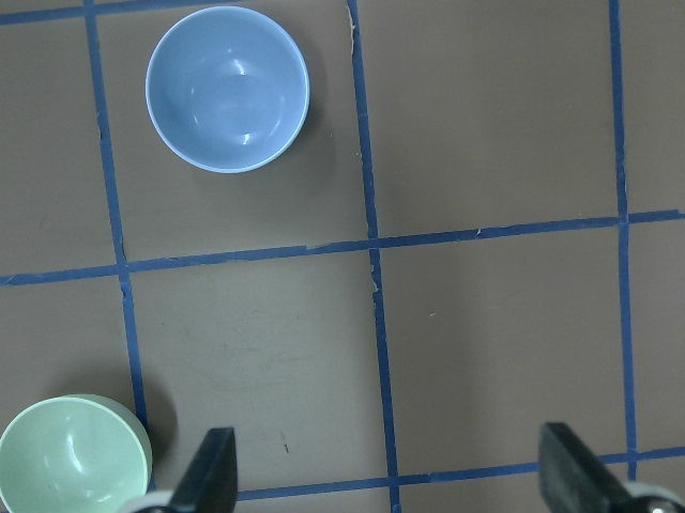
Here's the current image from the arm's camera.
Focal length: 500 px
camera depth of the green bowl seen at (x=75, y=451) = 481mm
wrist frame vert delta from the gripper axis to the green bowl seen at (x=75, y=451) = 166mm down
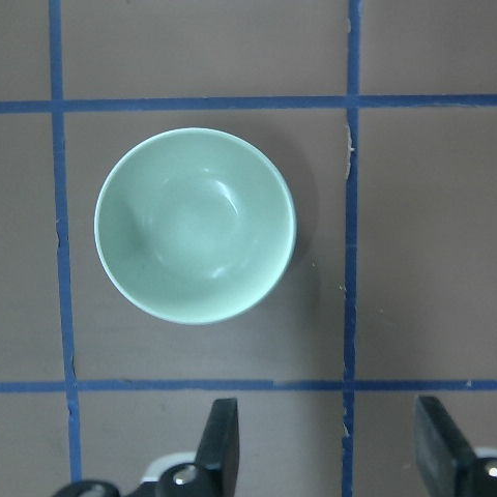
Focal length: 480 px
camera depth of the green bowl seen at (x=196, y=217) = 397mm
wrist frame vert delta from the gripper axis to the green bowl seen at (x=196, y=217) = 57mm up
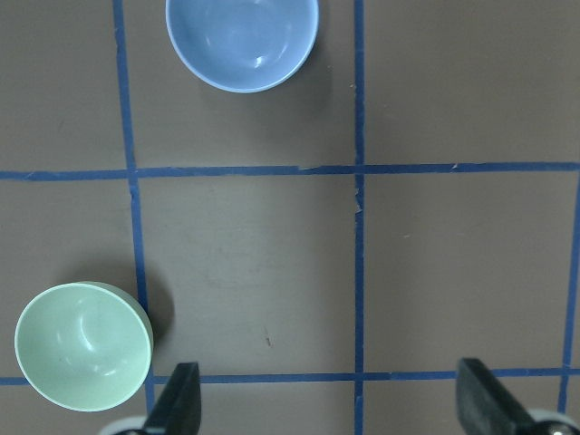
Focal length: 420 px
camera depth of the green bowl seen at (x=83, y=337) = 464mm
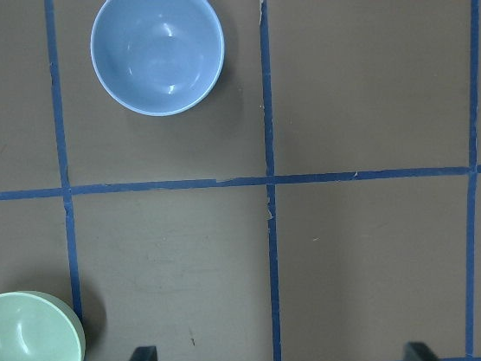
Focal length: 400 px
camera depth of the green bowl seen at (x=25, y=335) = 483mm
